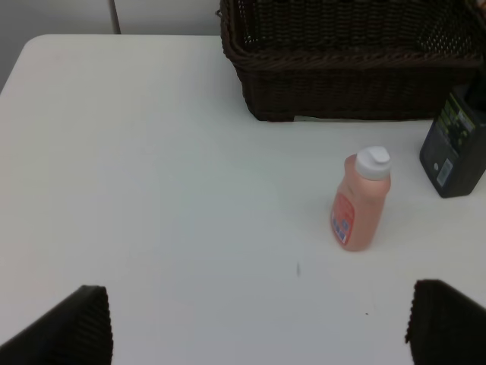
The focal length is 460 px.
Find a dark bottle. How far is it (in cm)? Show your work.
Position in the image: (453, 145)
Edge pixels: (452, 90), (452, 197)
Span in the image = 197 - 90 = 107 px
Actual span ≈ 11.0 cm
Depth = focal length × actual span / span in the image = 460 × 11.0 / 107 = 47.3 cm
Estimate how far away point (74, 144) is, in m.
0.53
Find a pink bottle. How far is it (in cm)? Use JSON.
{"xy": [361, 201], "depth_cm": 38.9}
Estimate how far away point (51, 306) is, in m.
0.40
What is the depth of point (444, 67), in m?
0.47
